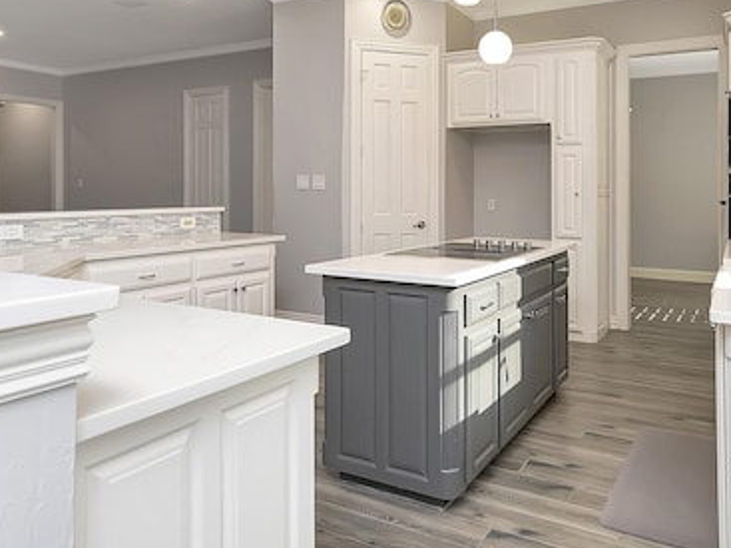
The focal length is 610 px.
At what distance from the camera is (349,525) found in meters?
2.33

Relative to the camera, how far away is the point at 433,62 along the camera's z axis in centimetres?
513

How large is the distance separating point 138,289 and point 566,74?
3.55 metres

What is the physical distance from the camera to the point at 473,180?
19.3ft

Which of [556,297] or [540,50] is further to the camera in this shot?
[540,50]

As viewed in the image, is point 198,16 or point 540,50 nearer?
point 540,50

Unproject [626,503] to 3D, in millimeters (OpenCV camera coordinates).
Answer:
(1016, 882, 2365)

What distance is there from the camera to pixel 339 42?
487 centimetres

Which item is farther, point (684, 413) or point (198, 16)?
point (198, 16)

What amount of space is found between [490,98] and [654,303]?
2992 mm

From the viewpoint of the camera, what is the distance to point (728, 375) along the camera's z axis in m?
1.63

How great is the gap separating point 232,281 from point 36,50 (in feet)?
16.9

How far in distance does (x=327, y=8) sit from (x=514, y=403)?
3.61 m

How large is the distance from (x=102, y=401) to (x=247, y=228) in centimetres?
631

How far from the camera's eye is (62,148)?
8.57m

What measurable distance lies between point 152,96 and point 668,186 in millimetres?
6813

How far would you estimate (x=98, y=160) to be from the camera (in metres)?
8.24

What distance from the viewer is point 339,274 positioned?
2.48 metres

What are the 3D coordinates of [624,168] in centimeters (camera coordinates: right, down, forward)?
(225, -92, 506)

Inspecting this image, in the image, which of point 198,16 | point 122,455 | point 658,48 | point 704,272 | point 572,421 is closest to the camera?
point 122,455

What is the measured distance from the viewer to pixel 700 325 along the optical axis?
528cm

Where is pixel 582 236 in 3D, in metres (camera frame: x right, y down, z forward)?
(1.77, -0.31, 4.81)

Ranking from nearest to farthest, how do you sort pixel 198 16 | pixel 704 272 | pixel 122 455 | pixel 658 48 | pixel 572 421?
1. pixel 122 455
2. pixel 572 421
3. pixel 658 48
4. pixel 198 16
5. pixel 704 272
